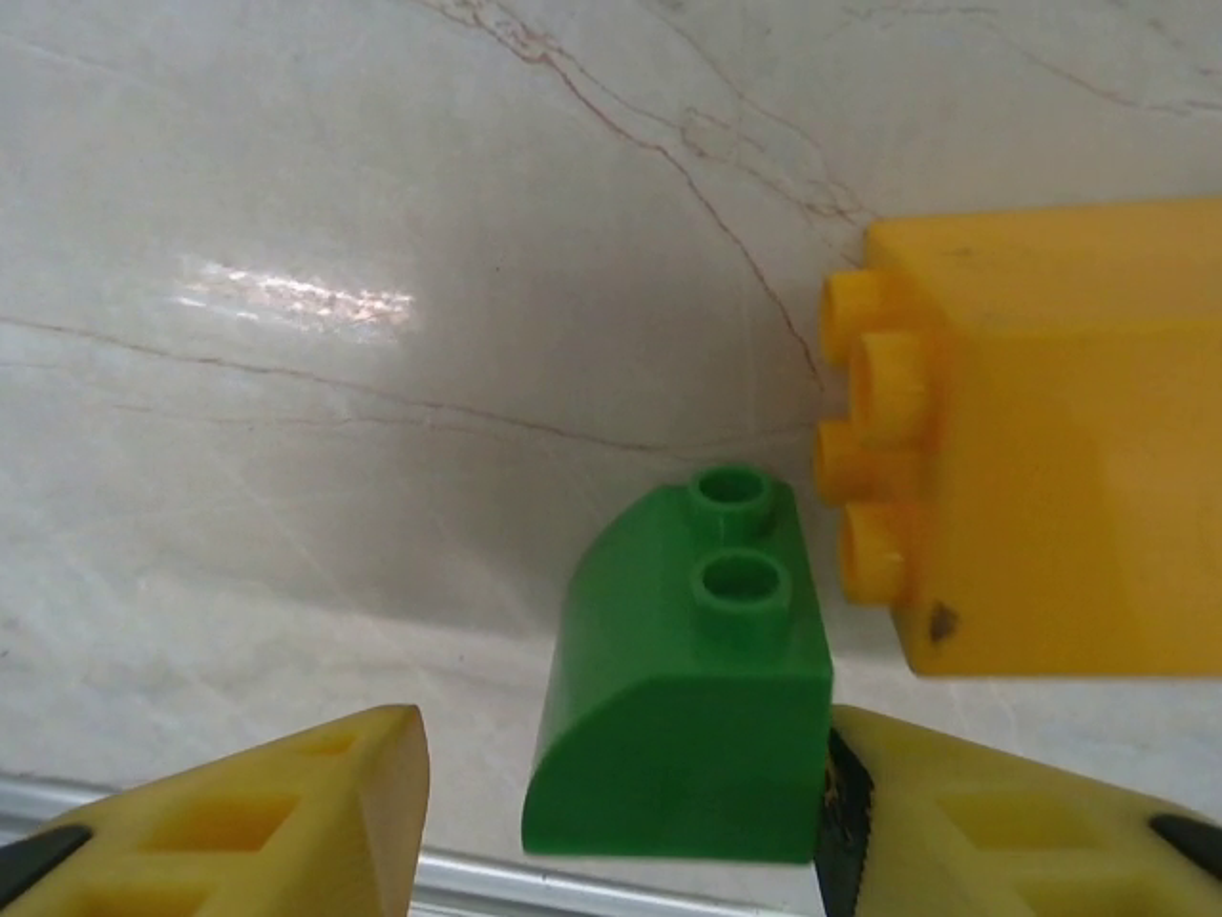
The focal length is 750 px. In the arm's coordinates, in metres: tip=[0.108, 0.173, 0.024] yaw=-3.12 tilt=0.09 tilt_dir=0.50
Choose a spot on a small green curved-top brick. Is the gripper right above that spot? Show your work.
Small green curved-top brick: at (680, 698)
Going straight down, the gripper lands at: (614, 744)
Gap right in the picture ~ 0.007 m
Gap up in the picture ~ 0.022 m
Picture right, in the arm's axes = (cos(yaw), sin(yaw)) = (cos(-3.12), sin(-3.12)) = (-1.000, -0.022)
Picture up, in the arm's axes = (-sin(yaw), cos(yaw)) = (0.022, -1.000)
Move = gap right * picture right + gap up * picture up = 0.007 * (-1.000, -0.022) + 0.022 * (0.022, -1.000) = (-0.007, -0.022) m
Goal = tip + move = (0.108, 0.173) + (-0.007, -0.022) = (0.101, 0.151) m
Length of the move = sqrt((-0.007)**2 + (-0.022)**2) = 0.023 m
Lined up (within 0.02 m)? 0.023 >= 0.02, so no
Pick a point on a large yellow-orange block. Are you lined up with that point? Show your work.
Large yellow-orange block: at (1051, 440)
Going straight down, the gripper lands at: (614, 744)
Gap right in the picture ~ 0.034 m
Gap up in the picture ~ 0.049 m
Picture right, in the arm's axes = (cos(yaw), sin(yaw)) = (cos(-3.12), sin(-3.12)) = (-1.000, -0.022)
Picture up, in the arm's axes = (-sin(yaw), cos(yaw)) = (0.022, -1.000)
Move = gap right * picture right + gap up * picture up = 0.034 * (-1.000, -0.022) + 0.049 * (0.022, -1.000) = (-0.033, -0.050) m
Goal = tip + move = (0.108, 0.173) + (-0.033, -0.050) = (0.075, 0.123) m
Length of the move = sqrt((-0.033)**2 + (-0.050)**2) = 0.060 m
Lined up (within 0.02 m)? 0.060 >= 0.02, so no
